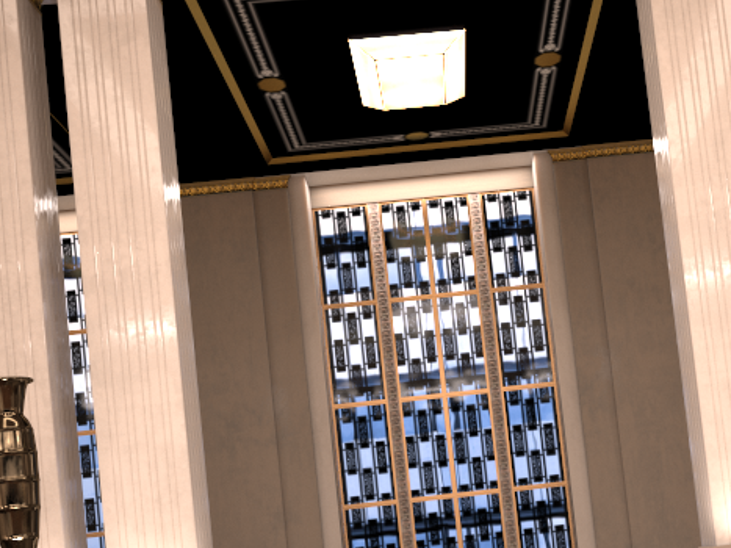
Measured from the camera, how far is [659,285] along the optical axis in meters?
17.7

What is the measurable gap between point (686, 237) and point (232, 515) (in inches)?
332

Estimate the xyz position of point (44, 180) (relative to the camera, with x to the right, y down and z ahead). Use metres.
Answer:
(-2.60, -0.73, 11.86)

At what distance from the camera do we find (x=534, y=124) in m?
17.6

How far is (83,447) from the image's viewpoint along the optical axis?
18.5 m

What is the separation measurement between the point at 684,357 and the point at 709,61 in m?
2.42

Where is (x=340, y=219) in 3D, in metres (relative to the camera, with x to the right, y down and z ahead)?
(-0.32, -0.70, 18.86)

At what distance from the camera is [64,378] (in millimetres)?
11621

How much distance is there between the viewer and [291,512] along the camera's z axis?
1750cm

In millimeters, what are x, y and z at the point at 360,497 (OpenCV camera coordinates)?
(-74, 2929, 18092)

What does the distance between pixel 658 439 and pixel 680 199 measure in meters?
6.89

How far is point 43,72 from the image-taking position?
12.3 meters

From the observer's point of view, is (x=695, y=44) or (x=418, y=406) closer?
(x=695, y=44)

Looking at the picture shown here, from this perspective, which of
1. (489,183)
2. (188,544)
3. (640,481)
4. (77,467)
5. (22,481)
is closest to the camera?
(22,481)

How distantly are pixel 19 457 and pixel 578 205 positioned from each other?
33.1 ft

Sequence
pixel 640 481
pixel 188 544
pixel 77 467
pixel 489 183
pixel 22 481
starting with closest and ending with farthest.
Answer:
pixel 22 481 → pixel 188 544 → pixel 77 467 → pixel 640 481 → pixel 489 183

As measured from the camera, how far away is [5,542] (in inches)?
376

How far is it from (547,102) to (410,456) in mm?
4918

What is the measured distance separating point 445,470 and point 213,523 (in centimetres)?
307

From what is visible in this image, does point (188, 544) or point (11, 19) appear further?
point (11, 19)

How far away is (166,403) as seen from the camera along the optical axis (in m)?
11.1

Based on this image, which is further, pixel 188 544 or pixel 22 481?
pixel 188 544

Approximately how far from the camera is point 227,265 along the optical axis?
18150 millimetres
